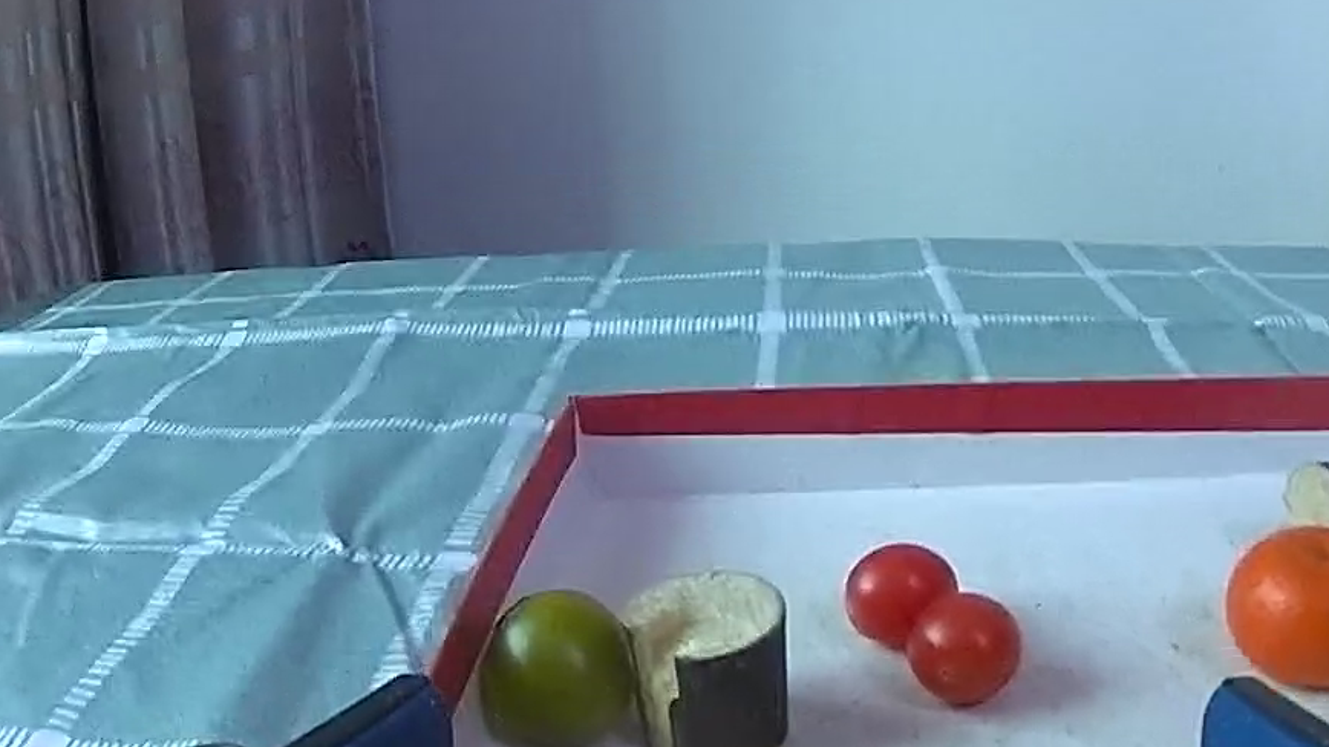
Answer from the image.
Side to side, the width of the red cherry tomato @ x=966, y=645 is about 27 millimetres.
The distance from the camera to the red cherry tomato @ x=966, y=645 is 260 millimetres.
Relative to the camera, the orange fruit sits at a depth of 258 millimetres.
